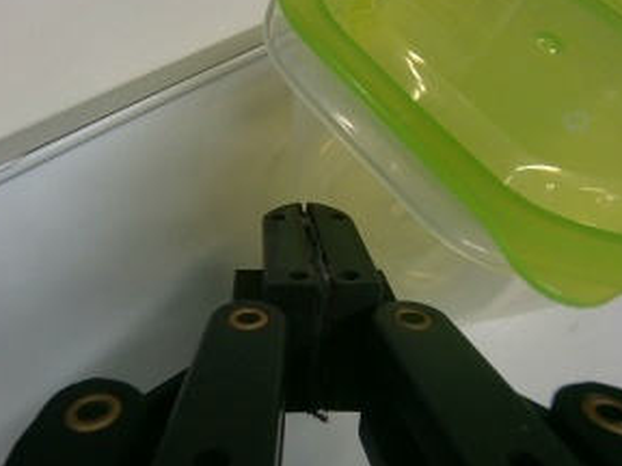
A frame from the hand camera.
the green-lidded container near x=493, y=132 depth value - 0.17 m
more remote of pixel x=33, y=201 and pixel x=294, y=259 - pixel x=33, y=201
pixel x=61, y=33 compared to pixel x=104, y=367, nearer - pixel x=104, y=367
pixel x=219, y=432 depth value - 0.05 m
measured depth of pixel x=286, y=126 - 0.15 m
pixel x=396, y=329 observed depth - 0.07 m
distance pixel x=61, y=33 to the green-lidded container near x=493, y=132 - 0.14 m
